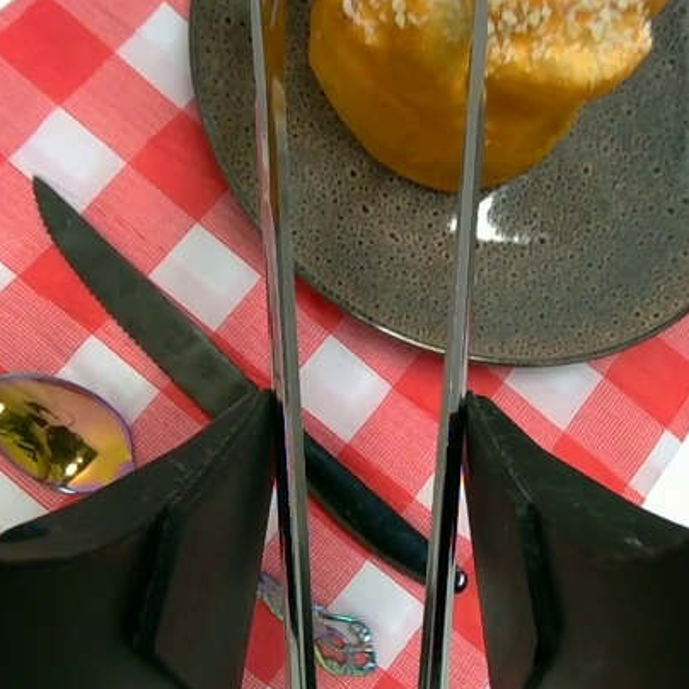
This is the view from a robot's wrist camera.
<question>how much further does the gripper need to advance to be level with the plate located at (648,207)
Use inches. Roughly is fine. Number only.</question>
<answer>5</answer>
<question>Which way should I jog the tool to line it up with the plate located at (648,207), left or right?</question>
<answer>right</answer>
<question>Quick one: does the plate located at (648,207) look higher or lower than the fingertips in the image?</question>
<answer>higher</answer>
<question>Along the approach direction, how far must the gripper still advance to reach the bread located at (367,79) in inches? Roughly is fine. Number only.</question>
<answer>4</answer>
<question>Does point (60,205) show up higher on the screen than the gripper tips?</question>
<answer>yes</answer>
